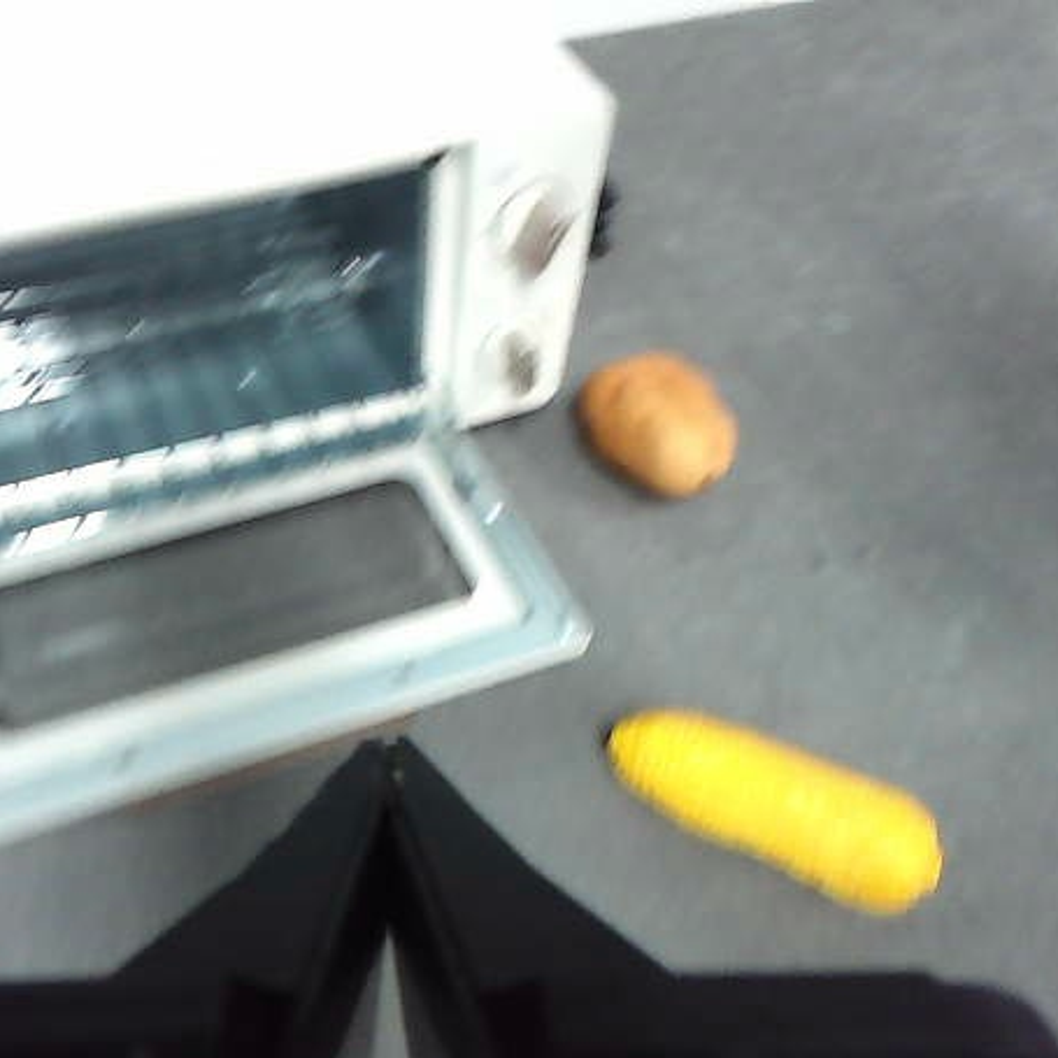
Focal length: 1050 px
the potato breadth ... 2.6in
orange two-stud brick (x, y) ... No orange two-stud brick visible
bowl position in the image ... Not in this picture
